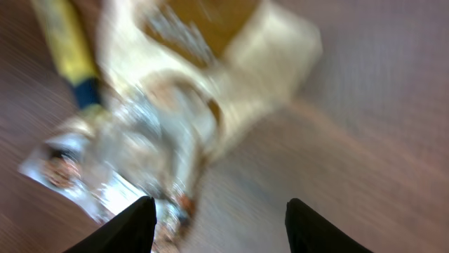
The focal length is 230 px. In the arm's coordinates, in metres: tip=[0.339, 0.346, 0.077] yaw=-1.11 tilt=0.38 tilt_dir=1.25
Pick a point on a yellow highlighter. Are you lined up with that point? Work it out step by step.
Yellow highlighter: at (55, 10)
Going straight down, the gripper lands at: (253, 153)
Error right in the picture ≈ -0.171 m
Error up in the picture ≈ 0.114 m
Picture right, in the arm's axes = (cos(yaw), sin(yaw)) = (cos(-1.11), sin(-1.11)) = (0.445, -0.896)
Picture up, in the arm's axes = (-sin(yaw), cos(yaw)) = (0.896, 0.445)
Move = error right × picture right + error up × picture up = -0.171 × (0.445, -0.896) + 0.114 × (0.896, 0.445) = (0.026, 0.204) m
Target = tip + move = (0.339, 0.346) + (0.026, 0.204) = (0.365, 0.550) m
Distance to move = √(0.026² + 0.204²) = 0.206 m
Lined up (within 0.02 m)? 0.206 ≥ 0.02, so no
